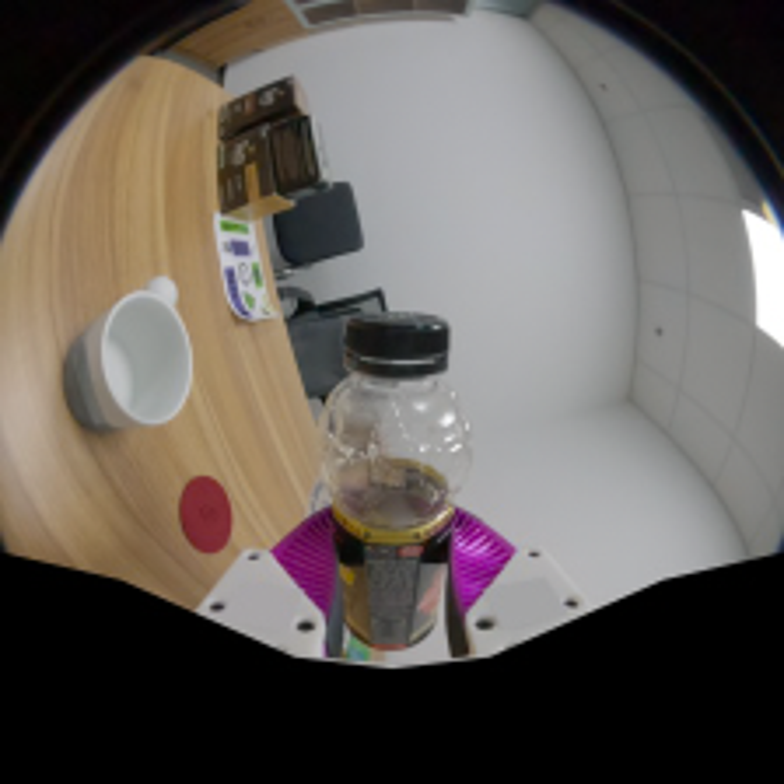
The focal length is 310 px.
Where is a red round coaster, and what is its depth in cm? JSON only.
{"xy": [211, 512], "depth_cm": 28.3}
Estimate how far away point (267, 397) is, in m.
0.482
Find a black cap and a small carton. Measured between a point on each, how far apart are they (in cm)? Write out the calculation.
Black cap: at (397, 344), depth ≈ 9.1 cm
Small carton: at (243, 271), depth ≈ 43.3 cm
Gap across the image ≈ 30.9 cm
Depth gap = 43.3 − 9.1 = 34.2 cm
Distance = √(gap across the image² + depth gap²) = √(30.9² + 34.2²) = 46.1 cm
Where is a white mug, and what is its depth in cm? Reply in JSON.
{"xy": [141, 351], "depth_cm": 18.1}
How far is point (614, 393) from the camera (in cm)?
181.7
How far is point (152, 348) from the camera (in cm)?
18.1
